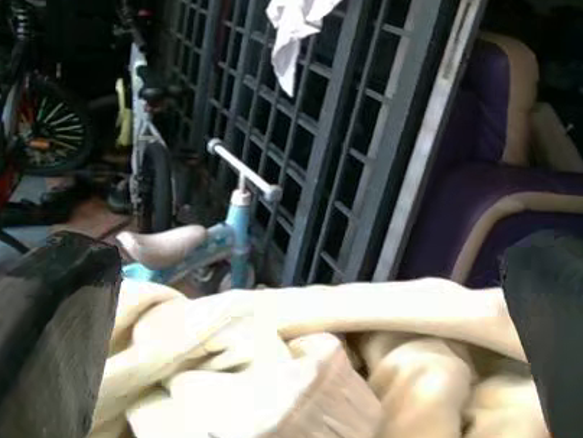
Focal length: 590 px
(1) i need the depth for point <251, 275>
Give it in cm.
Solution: 159.3 centimeters
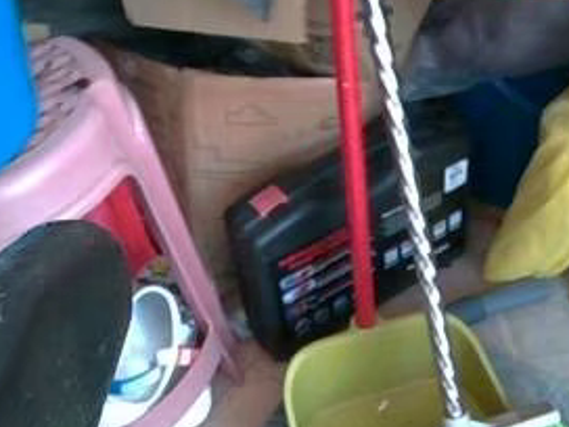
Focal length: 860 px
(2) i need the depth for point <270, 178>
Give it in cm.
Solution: 105.5 centimeters
